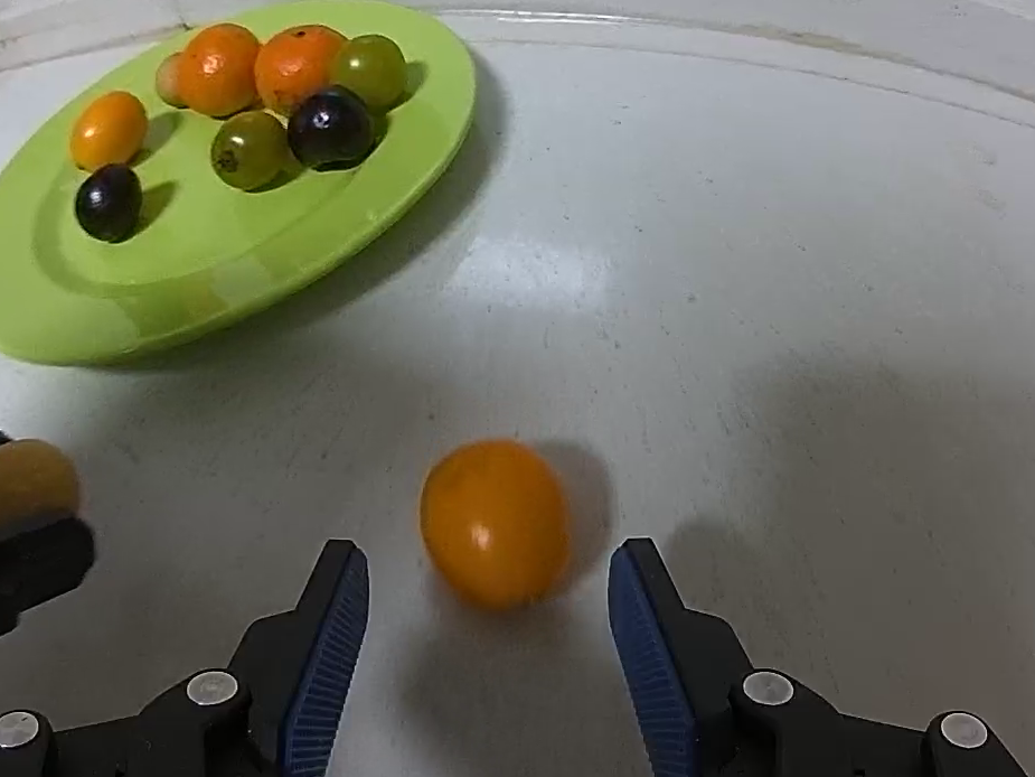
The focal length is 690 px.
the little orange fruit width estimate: 3cm.
